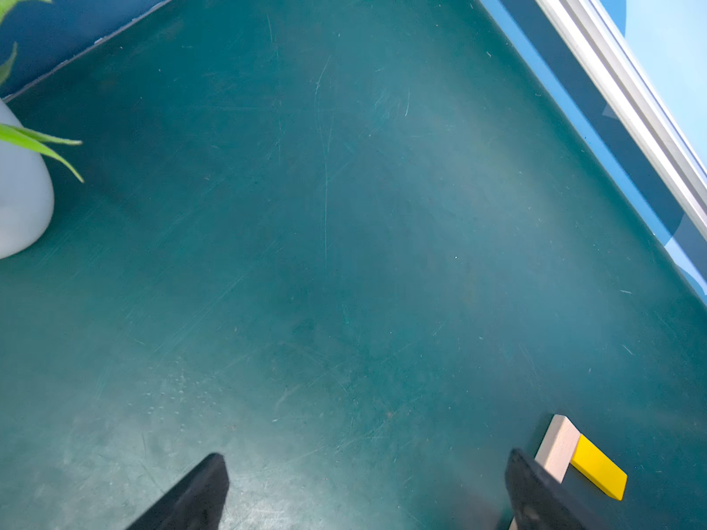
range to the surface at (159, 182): 22.6 cm.
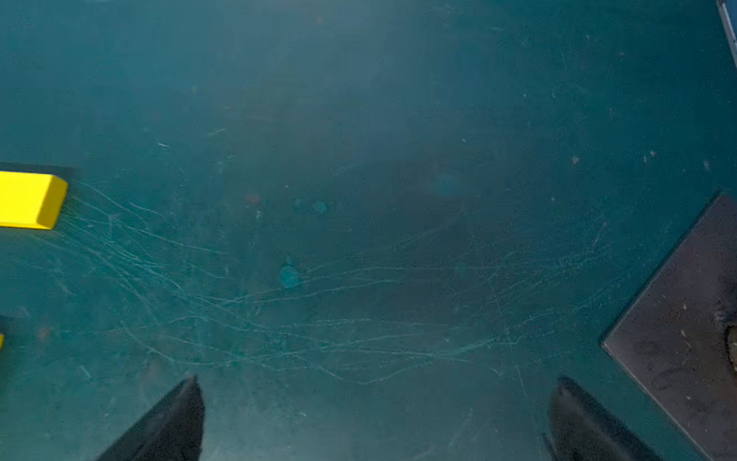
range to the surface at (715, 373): 23.7 cm.
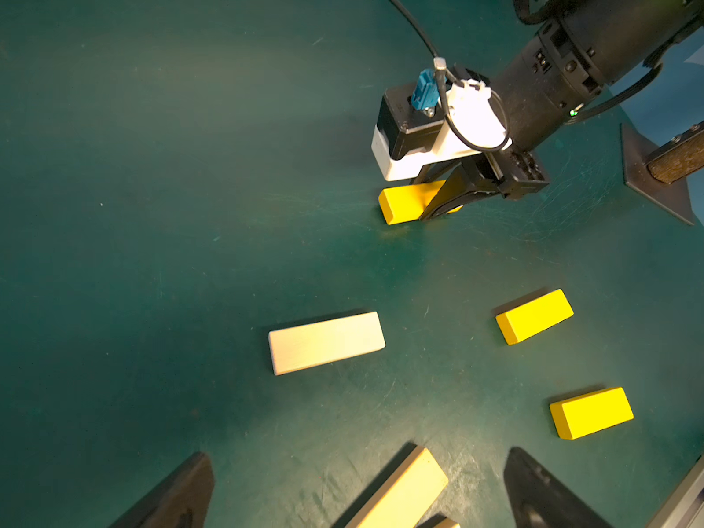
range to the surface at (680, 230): 42.4 cm.
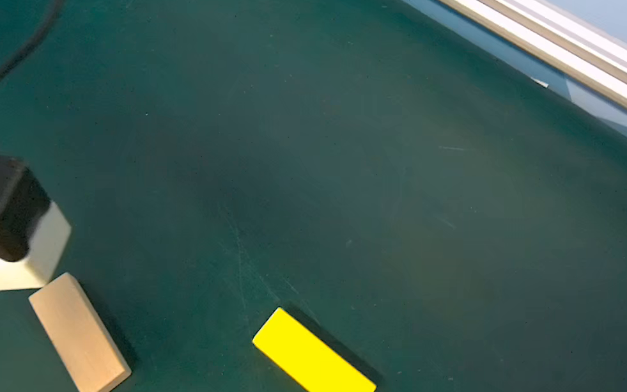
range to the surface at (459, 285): 34.2 cm.
